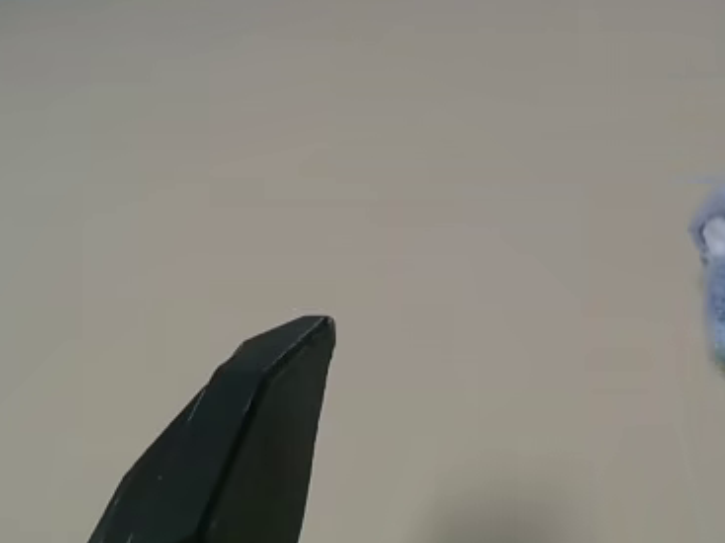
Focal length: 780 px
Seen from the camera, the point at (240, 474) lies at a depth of 8.9 cm.
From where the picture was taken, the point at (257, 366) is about 10.4 cm away.
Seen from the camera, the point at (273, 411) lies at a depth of 10.1 cm.
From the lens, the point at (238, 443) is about 9.1 cm away.
